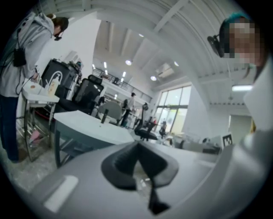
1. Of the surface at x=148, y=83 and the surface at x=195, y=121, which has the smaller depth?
The surface at x=195, y=121
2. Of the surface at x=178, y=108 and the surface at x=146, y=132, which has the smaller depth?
The surface at x=146, y=132
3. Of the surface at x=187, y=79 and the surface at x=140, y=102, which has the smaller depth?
The surface at x=187, y=79
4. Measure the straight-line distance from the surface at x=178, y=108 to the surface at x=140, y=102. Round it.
384 cm
